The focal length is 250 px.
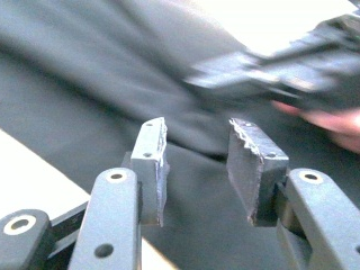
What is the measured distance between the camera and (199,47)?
0.221 m

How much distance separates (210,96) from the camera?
16.9 cm

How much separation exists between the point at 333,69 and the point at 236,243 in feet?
0.362

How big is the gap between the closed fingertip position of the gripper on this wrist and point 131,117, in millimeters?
64

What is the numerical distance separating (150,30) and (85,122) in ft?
0.353

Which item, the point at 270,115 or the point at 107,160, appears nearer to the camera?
the point at 107,160

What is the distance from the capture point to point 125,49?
19.1cm

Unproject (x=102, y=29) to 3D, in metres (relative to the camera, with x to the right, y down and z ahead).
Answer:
(-0.063, -0.084, 0.193)

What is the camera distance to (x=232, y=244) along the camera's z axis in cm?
14.2

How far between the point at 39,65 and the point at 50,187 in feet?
0.277

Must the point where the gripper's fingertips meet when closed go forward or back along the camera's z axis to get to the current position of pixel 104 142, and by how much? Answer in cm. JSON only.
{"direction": "forward", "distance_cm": 3.4}

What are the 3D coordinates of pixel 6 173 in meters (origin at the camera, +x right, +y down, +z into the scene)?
(-0.089, 0.020, 0.122)

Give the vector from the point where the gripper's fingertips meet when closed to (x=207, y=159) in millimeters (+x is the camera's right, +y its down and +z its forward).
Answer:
(12, 9, 51)

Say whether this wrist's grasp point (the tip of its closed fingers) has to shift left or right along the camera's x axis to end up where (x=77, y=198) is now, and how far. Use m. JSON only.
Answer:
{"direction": "left", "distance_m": 0.061}

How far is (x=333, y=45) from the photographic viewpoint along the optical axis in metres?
0.150

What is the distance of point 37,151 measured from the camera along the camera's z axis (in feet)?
0.433

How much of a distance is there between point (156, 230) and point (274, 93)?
104mm

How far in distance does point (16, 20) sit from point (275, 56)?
182 mm

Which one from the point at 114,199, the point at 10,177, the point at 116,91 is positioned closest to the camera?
the point at 114,199

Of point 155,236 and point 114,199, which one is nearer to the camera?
point 114,199

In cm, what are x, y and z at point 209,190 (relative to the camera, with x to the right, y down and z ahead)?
(1.9, 3.5, 15.4)

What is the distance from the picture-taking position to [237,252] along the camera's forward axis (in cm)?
14.0

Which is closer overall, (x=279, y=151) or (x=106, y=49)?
(x=279, y=151)

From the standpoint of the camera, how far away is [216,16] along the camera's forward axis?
25.6 cm

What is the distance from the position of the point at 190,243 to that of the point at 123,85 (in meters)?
0.112

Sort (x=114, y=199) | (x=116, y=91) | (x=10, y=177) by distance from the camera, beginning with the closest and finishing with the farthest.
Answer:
(x=114, y=199), (x=10, y=177), (x=116, y=91)

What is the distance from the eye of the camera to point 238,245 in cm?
14.3
